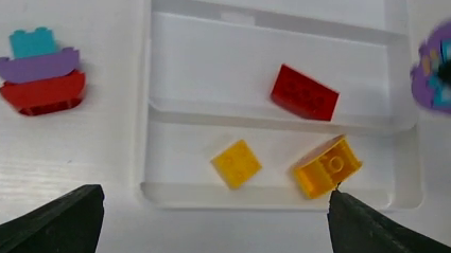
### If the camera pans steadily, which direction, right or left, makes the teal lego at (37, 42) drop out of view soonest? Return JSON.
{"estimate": "right"}

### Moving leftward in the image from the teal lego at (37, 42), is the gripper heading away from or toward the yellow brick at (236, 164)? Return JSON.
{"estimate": "away from"}

